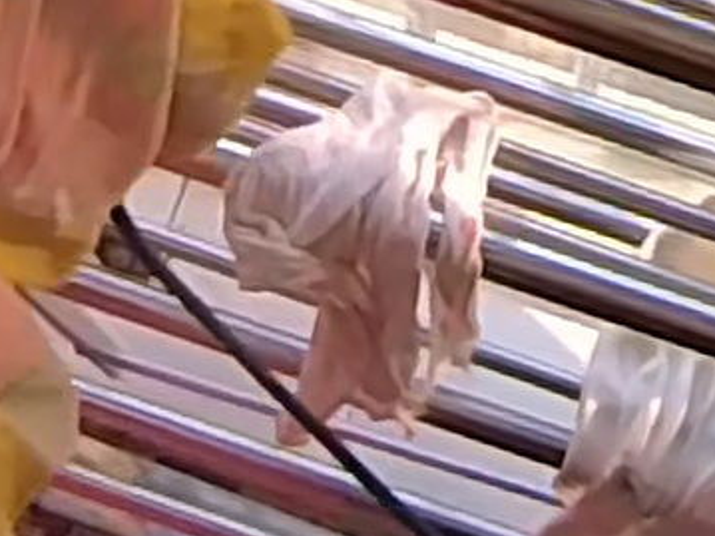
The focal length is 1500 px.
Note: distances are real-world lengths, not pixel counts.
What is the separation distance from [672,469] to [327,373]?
0.15m

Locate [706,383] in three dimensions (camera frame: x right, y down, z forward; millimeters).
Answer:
(149, 49, 630)

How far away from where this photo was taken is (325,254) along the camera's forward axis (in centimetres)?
52.6

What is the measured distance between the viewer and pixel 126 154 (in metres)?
0.26

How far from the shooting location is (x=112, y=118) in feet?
0.81

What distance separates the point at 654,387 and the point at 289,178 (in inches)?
7.89

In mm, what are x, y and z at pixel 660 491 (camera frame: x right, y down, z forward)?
(127, 93, 618)

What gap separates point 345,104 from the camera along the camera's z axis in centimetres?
55.7

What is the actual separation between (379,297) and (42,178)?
0.29 m

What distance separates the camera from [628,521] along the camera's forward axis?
64.2cm

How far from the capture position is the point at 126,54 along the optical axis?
0.24m

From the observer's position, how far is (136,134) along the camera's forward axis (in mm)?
253

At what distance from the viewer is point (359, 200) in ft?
1.70

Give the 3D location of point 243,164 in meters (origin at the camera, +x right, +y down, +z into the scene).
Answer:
(-0.039, -0.035, 0.526)

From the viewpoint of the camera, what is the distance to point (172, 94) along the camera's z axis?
0.25 meters

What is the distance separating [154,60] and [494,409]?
1.373ft
